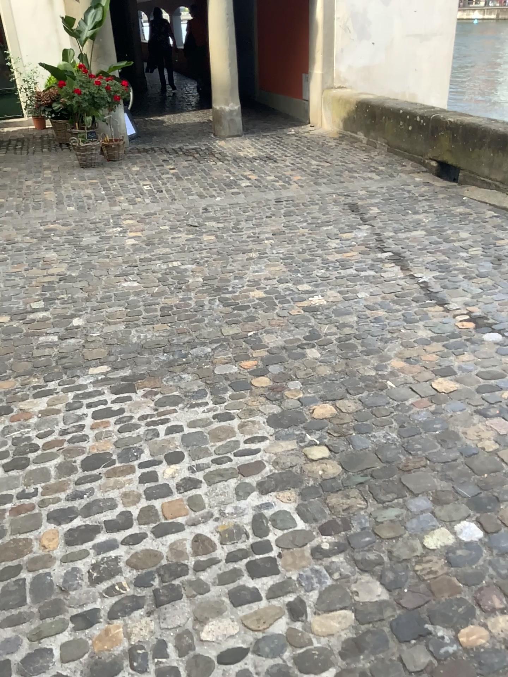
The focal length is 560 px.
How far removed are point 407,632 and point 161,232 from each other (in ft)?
12.2

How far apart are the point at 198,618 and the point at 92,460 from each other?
2.72 ft

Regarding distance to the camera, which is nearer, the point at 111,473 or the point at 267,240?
the point at 111,473

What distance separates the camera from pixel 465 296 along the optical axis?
3.55 metres

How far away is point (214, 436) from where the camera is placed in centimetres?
234

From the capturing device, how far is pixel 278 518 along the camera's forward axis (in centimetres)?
194

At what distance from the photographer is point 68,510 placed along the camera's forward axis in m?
1.97

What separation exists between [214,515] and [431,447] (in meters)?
0.93

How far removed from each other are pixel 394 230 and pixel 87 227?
8.57ft

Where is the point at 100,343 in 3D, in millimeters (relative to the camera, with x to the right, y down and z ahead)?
(-826, 69, 3041)

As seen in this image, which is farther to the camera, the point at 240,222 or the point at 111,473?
the point at 240,222

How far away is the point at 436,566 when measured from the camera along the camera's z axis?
69.1 inches

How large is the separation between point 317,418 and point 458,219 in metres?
3.25

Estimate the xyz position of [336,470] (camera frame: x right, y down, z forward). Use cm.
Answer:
(32, 54, 215)

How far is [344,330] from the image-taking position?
3141mm

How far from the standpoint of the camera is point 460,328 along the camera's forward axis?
3.16m

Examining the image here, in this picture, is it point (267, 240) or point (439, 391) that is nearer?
point (439, 391)

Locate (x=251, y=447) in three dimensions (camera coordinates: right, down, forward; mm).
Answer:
(-6, 471, 2279)

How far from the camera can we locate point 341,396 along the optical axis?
8.46 feet

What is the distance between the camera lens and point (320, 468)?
2164 millimetres

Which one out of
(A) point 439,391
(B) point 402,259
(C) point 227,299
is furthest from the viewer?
(B) point 402,259

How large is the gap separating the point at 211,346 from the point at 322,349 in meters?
0.59

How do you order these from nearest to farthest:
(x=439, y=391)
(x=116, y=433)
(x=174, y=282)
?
(x=116, y=433), (x=439, y=391), (x=174, y=282)
